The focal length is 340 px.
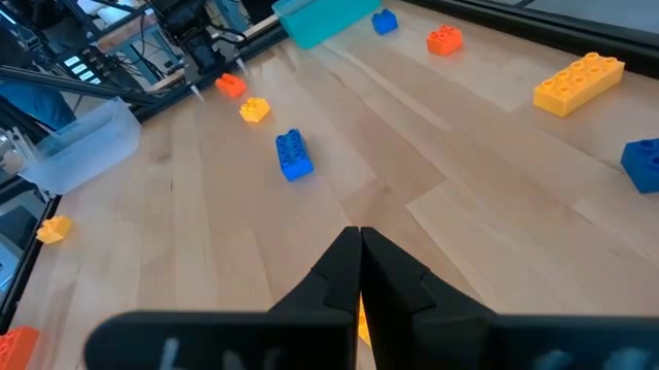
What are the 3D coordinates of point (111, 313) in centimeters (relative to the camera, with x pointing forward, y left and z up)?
(35.6, 23.4, -13.8)

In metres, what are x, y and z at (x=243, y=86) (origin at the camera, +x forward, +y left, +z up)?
(0.604, 0.155, 0.180)

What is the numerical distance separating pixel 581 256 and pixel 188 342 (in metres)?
0.268

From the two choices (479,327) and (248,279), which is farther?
(248,279)

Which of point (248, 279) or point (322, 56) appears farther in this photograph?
point (322, 56)

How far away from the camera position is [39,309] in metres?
0.407

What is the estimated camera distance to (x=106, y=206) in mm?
514

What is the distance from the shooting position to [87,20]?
6.280ft

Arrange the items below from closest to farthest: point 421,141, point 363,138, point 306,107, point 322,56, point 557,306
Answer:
1. point 557,306
2. point 421,141
3. point 363,138
4. point 306,107
5. point 322,56

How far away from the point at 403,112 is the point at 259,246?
22.3 centimetres

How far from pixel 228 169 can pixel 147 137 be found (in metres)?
0.276

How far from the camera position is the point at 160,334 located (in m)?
0.035

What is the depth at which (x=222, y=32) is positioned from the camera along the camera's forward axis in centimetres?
71.8

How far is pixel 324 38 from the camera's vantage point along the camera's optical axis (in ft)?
2.016

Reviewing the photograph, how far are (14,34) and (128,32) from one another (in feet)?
1.745

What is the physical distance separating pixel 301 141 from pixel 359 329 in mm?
228

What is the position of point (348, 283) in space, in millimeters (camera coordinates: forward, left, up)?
(67, -4, -20)

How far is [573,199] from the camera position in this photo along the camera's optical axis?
0.827 ft

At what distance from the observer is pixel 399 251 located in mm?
83

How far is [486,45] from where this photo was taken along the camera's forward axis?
1.369 feet

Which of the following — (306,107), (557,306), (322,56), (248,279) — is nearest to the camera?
(557,306)

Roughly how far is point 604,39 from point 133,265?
560mm

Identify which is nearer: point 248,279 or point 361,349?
point 361,349
